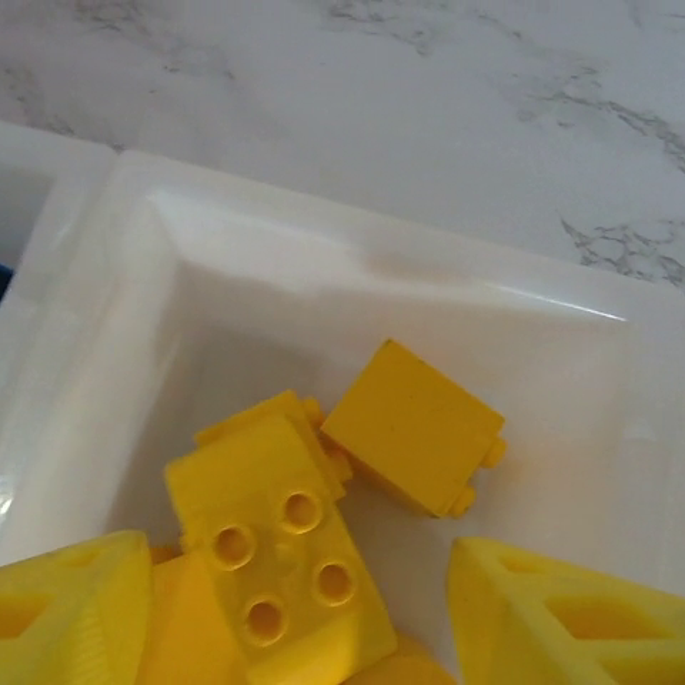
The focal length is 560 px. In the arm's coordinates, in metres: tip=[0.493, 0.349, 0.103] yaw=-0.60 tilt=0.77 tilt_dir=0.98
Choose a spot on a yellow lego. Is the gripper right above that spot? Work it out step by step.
Yellow lego: pixel (413, 428)
Going straight down, the gripper lands at: (302, 559)
Offset right in the image: about 0.027 m
Offset up in the image: about 0.031 m
Image right, in the arm's axes = (cos(yaw), sin(yaw)) = (cos(-0.60), sin(-0.60)) = (0.825, -0.565)
Image up, in the arm's axes = (-sin(yaw), cos(yaw)) = (0.565, 0.825)
Move = offset right * image right + offset up * image up = 0.027 * (0.825, -0.565) + 0.031 * (0.565, 0.825) = (0.040, 0.010) m
Goal = tip + move = (0.493, 0.349) + (0.040, 0.010) = (0.533, 0.359) m
Distance to move = sqrt(0.040^2 + 0.010^2) = 0.041 m
Lined up (within 0.02 m)? 0.041 >= 0.02, so no
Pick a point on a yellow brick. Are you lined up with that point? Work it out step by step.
Yellow brick: pixel (294, 591)
Going straight down, the gripper lands at: (302, 559)
Offset right in the image: about -0.003 m
Offset up in the image: about -0.007 m
Image right, in the arm's axes = (cos(yaw), sin(yaw)) = (cos(-0.60), sin(-0.60)) = (0.825, -0.565)
Image up, in the arm's axes = (-sin(yaw), cos(yaw)) = (0.565, 0.825)
Move = offset right * image right + offset up * image up = -0.003 * (0.825, -0.565) + (-0.007) * (0.565, 0.825) = (-0.006, -0.004) m
Goal = tip + move = (0.493, 0.349) + (-0.006, -0.004) = (0.487, 0.345) m
Distance to move = sqrt((-0.006)^2 + (-0.004)^2) = 0.007 m
Lined up (within 0.02 m)? 0.007 < 0.02, so yes
